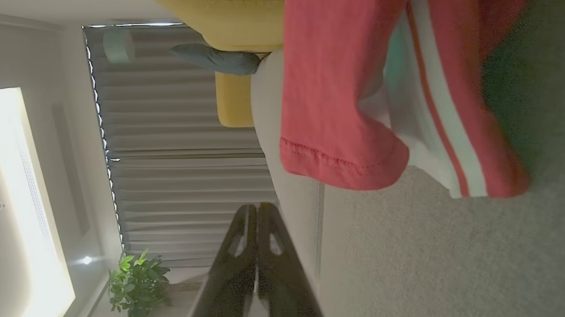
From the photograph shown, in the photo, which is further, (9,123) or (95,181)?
(95,181)

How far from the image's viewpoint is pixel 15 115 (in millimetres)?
2688

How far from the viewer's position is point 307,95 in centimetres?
17.3

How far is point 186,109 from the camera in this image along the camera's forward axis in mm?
3823

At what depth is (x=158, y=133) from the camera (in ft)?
12.630

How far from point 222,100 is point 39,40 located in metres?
1.964

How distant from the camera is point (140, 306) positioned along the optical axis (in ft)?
11.058

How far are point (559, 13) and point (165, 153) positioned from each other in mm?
4085

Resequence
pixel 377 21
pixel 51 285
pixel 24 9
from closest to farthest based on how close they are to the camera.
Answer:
pixel 377 21 → pixel 24 9 → pixel 51 285

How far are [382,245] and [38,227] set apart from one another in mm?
3661

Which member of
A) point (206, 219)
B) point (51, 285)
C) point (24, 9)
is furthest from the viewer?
point (206, 219)

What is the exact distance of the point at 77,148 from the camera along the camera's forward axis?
3.752 m

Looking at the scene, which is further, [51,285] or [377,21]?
[51,285]

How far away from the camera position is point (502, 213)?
0.496 ft

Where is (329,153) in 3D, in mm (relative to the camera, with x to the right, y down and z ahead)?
(23, -2, 167)

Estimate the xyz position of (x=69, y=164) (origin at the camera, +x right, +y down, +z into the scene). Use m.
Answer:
(-2.428, 0.061, 3.572)

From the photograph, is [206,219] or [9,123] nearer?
[9,123]

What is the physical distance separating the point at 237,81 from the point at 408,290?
2768mm

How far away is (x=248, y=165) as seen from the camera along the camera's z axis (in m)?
4.058

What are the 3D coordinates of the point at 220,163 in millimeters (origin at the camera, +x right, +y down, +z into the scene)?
(-767, 59, 4017)

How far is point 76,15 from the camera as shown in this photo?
2.766 meters

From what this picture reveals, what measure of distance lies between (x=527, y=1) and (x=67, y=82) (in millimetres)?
4298

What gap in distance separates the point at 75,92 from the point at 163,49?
1.123m
